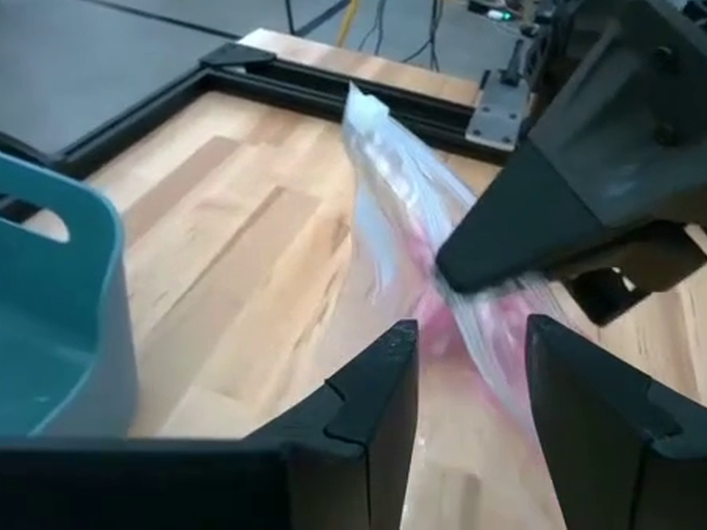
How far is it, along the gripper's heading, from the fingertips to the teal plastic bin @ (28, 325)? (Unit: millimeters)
about 166 millimeters
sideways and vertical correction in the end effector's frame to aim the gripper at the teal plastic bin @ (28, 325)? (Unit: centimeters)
left by 24.8 centimeters, then down by 8.6 centimeters
